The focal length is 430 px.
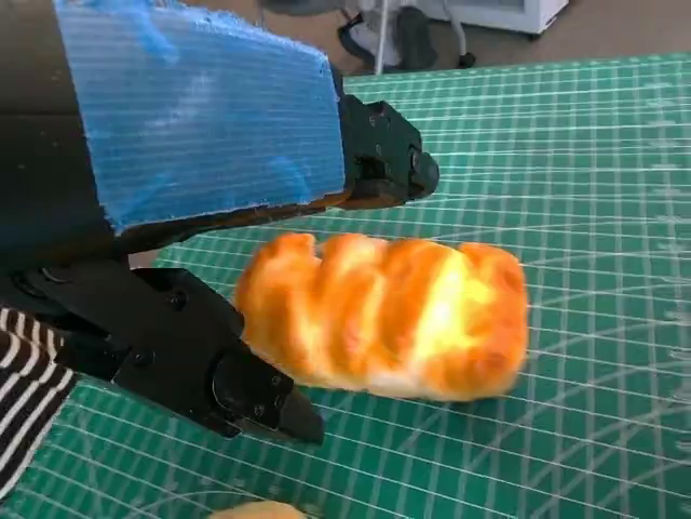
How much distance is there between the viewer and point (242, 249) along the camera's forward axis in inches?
9.68

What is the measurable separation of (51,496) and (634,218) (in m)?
0.29

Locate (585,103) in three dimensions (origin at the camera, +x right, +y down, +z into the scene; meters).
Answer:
(0.134, -0.088, 0.233)

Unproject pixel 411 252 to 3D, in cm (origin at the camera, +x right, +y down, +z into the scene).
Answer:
(2.6, -0.4, 16.0)

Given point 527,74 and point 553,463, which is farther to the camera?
point 527,74

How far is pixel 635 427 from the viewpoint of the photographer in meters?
0.14

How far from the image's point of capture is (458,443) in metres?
0.16

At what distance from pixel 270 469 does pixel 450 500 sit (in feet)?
0.23

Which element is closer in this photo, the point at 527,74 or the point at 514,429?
the point at 514,429

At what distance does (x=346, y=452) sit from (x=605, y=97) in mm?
228

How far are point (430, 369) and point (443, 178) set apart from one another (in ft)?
0.41

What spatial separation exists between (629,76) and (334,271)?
0.685 feet

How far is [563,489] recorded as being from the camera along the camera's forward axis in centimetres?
14.2

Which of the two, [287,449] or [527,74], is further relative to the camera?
[527,74]

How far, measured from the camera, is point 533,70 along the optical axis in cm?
25.9

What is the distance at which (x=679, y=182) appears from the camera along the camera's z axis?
19.1 cm

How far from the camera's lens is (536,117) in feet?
0.78

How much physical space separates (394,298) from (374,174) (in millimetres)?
53

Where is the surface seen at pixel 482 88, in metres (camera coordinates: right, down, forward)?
(0.086, -0.109, 0.264)

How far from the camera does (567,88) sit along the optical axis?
24.3 centimetres

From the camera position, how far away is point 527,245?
195 millimetres
